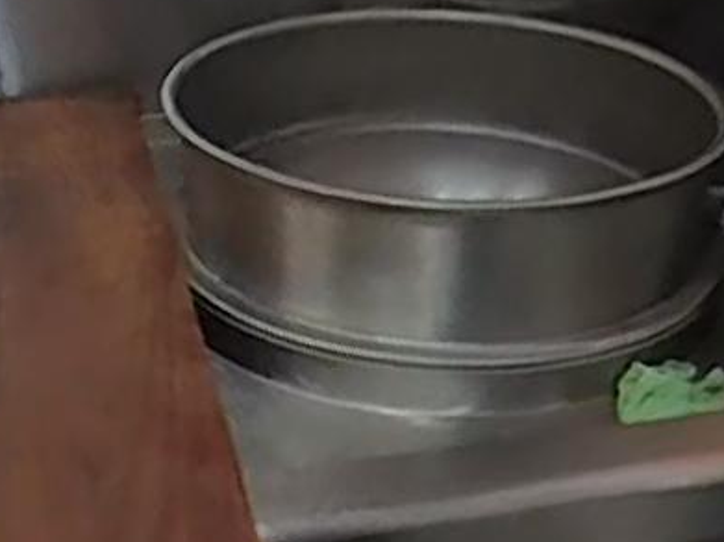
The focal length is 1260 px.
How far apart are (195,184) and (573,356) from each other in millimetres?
473

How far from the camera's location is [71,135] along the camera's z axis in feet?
4.774

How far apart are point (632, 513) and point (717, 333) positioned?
0.935ft

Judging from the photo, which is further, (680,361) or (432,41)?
(432,41)

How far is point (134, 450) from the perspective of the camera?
0.939m

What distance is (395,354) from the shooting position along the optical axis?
3.816ft

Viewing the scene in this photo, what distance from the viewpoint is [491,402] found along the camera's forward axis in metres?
1.168

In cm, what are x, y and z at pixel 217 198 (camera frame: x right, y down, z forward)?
(-15.8, -7.9, 137.7)

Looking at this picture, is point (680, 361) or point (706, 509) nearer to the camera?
point (706, 509)

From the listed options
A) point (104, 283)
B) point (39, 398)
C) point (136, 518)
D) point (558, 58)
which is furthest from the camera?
point (558, 58)

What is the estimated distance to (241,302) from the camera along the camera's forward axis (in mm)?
1210

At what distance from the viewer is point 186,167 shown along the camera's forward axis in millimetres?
1396

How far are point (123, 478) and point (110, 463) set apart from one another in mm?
21

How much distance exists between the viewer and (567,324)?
4.050ft

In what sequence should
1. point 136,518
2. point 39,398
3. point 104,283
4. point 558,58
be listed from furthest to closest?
point 558,58 > point 104,283 > point 39,398 > point 136,518

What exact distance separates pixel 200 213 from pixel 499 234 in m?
0.403

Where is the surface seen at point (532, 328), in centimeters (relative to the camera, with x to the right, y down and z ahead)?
(16.7, 5.6, 124.4)

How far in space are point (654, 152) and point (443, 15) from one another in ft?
1.051

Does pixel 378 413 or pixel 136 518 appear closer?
pixel 136 518

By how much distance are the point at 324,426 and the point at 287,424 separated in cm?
3.3

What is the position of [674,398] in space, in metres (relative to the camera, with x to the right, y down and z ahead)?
(0.271, 0.111, 1.105)

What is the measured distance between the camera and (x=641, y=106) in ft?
5.029

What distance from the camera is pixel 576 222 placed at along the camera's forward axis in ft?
3.754
